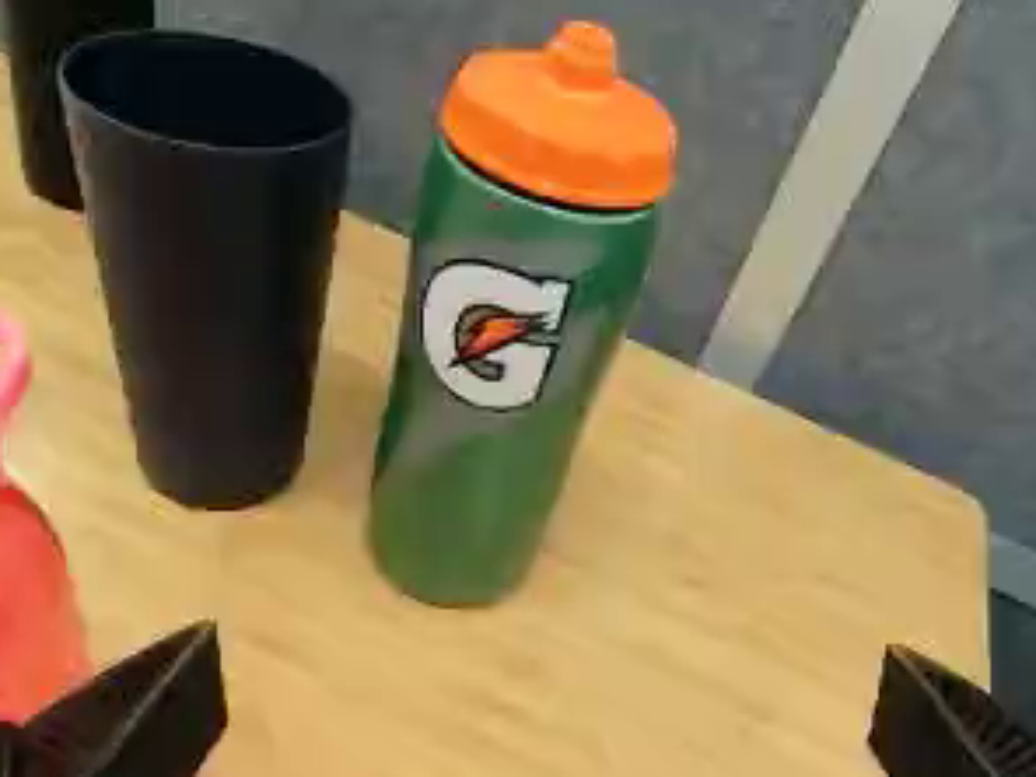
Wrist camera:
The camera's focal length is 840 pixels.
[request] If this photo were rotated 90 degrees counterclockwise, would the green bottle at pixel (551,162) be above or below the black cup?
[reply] above
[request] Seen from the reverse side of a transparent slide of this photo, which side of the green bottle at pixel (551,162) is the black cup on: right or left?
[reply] right
